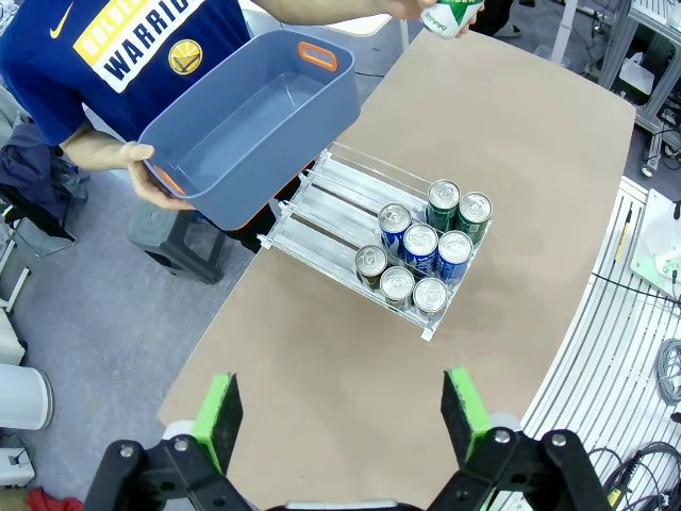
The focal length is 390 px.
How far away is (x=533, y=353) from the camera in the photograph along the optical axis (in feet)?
1.99

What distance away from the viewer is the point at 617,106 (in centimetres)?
70.7

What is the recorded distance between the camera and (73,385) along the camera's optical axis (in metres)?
1.71

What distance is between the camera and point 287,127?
1.397 feet

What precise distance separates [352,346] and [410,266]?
0.18 m

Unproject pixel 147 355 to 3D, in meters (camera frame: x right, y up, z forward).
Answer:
(-0.968, -0.481, 1.701)

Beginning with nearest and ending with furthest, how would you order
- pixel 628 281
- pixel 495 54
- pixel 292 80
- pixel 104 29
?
1. pixel 104 29
2. pixel 292 80
3. pixel 628 281
4. pixel 495 54

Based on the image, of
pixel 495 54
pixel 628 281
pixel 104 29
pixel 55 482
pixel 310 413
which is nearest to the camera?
pixel 104 29

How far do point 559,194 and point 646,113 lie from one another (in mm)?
1427

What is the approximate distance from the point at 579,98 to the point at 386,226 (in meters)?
0.62

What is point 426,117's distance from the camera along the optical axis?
786 mm

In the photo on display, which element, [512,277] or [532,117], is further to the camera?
[532,117]

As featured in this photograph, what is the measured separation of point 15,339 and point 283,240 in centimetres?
224.3

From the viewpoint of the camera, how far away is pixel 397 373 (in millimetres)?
646

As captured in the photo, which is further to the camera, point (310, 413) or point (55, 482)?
point (55, 482)

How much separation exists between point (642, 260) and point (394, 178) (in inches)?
24.71

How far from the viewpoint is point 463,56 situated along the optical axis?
82.3cm

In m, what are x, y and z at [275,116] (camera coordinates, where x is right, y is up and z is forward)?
(-0.104, 0.220, 0.562)

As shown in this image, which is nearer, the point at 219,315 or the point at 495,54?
the point at 219,315

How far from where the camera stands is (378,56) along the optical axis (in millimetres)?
2045

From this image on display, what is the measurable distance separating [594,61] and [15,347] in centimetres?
398.1

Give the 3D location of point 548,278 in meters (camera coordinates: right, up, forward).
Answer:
(0.383, -0.037, 0.639)

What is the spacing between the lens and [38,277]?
2021mm
